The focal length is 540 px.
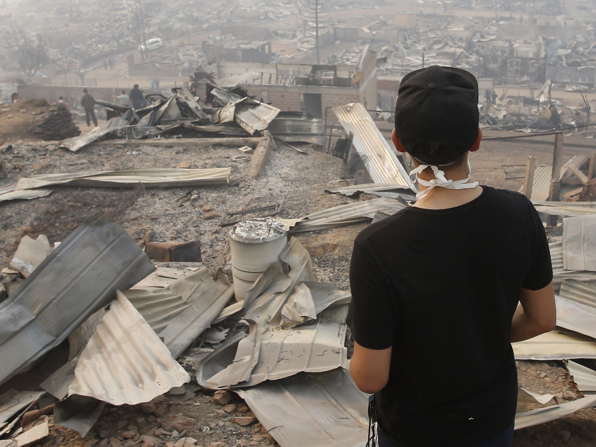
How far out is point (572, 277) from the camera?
426 centimetres

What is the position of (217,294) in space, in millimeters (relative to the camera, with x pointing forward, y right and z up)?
(4153, -562, -496)

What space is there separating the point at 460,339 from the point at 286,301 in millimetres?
2627

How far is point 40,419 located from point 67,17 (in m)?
56.0

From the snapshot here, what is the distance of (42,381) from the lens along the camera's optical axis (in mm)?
3484

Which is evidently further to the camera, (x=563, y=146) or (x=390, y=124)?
(x=390, y=124)

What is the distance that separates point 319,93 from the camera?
51.2 ft

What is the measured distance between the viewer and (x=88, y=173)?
8038 millimetres

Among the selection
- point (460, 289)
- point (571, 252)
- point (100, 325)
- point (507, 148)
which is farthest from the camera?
point (507, 148)

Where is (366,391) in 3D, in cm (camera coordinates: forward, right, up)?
(131, 17, -39)

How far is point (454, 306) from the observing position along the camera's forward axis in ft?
4.13

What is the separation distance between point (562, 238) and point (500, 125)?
14464 millimetres

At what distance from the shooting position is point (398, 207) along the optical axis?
6.25 meters

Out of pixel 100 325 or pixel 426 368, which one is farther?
pixel 100 325

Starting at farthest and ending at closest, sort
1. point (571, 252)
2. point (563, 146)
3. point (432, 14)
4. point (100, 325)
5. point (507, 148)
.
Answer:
1. point (432, 14)
2. point (507, 148)
3. point (563, 146)
4. point (571, 252)
5. point (100, 325)

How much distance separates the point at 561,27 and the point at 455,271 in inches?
1843

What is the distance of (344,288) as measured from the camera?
13.6ft

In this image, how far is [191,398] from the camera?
3.33m

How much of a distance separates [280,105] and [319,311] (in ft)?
42.7

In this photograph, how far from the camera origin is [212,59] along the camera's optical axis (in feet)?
98.7

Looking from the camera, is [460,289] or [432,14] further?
[432,14]

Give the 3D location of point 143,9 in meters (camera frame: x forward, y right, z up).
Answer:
(46.36, -12.96, 18.46)

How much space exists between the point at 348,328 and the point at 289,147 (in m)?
5.89
